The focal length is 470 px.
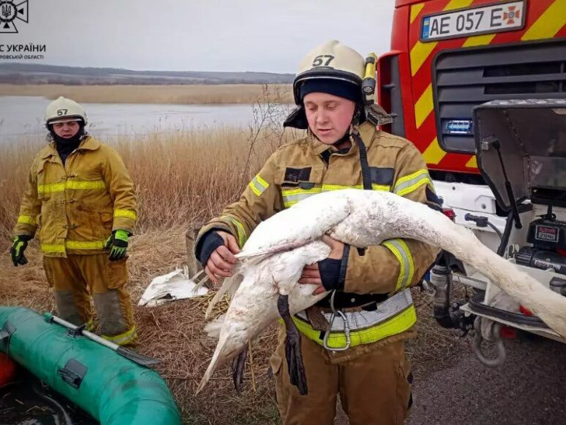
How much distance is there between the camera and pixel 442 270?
9.81ft

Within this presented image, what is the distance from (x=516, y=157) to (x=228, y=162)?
569 cm

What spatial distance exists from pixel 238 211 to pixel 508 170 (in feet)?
5.89

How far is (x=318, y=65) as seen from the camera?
2047 mm

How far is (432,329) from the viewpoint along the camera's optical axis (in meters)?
4.25

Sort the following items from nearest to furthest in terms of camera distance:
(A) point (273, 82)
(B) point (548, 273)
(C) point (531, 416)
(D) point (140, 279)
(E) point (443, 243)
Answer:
(E) point (443, 243)
(B) point (548, 273)
(C) point (531, 416)
(D) point (140, 279)
(A) point (273, 82)

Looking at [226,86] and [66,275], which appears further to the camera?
[226,86]

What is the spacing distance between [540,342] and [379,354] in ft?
9.11

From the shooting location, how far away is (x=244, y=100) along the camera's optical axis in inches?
348

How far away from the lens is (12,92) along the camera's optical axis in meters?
7.54

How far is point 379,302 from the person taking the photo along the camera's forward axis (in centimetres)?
209

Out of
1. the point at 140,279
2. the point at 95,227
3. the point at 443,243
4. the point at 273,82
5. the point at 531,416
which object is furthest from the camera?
the point at 273,82

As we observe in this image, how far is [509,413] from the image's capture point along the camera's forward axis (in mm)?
3125

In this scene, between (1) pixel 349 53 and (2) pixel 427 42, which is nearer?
(1) pixel 349 53

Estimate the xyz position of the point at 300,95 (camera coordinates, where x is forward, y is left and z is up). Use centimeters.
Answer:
(220, -8, 55)

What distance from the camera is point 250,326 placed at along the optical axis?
1927 mm

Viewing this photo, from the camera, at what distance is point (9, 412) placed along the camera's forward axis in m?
3.58

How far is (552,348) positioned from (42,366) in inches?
163

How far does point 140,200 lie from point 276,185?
232 inches

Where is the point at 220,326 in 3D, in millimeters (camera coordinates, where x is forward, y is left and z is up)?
(2069, 275, -503)

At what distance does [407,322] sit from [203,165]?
624 cm

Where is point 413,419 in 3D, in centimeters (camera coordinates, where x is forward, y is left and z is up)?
(313, -89, -141)

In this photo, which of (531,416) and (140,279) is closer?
(531,416)
